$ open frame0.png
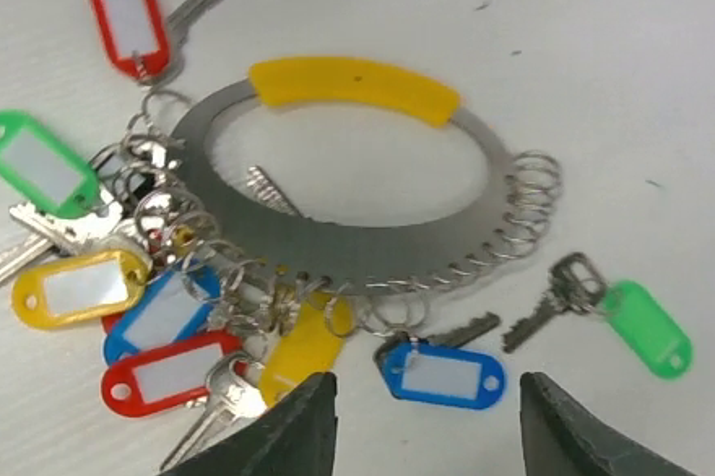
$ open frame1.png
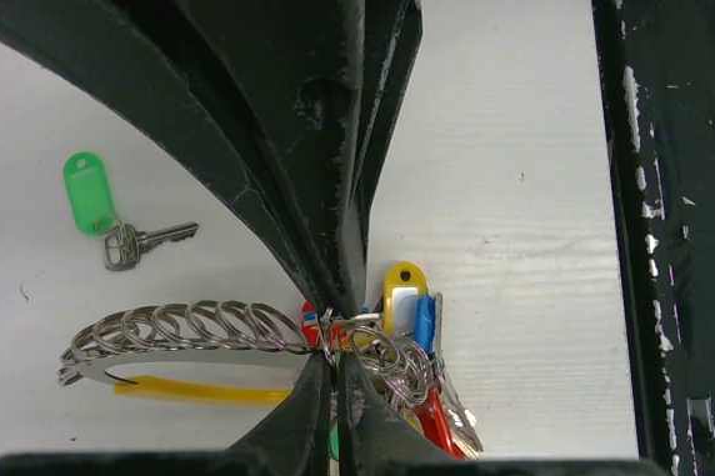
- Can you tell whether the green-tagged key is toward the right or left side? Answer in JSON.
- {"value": "left"}
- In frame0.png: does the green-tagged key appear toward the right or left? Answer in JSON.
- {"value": "left"}
